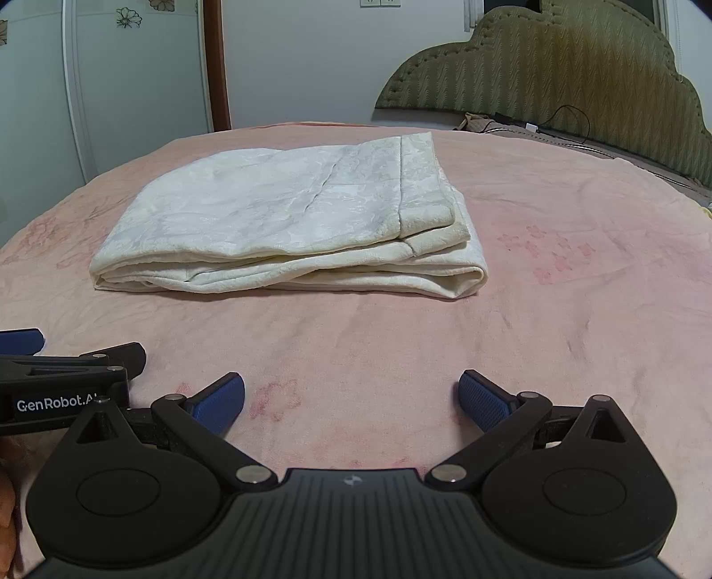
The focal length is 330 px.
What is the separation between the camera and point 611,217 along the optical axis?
0.306 metres

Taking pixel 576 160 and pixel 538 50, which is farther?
pixel 538 50

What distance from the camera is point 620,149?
1.082m

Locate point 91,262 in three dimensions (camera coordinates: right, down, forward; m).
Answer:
(-0.200, -0.028, 0.194)

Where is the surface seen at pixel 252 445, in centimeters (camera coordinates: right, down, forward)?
(-4.2, 6.0, 12.4)

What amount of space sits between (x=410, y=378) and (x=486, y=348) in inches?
1.82

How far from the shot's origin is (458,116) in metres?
1.237

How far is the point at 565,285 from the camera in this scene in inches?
8.03

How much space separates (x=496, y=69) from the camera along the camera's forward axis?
3.454ft

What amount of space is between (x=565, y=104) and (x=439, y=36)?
0.625m

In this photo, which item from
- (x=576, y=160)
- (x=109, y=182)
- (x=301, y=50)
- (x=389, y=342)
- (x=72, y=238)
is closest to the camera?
(x=389, y=342)

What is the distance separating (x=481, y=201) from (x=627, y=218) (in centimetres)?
22.0

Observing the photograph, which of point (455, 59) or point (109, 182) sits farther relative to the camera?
point (455, 59)

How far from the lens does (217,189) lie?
260 mm

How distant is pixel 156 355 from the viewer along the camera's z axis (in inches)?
6.33

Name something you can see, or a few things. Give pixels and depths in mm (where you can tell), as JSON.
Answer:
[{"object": "pants", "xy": [289, 218], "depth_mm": 220}, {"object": "black cable", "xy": [588, 124]}]

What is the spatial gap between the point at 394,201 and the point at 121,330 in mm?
207

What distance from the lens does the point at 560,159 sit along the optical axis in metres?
0.518
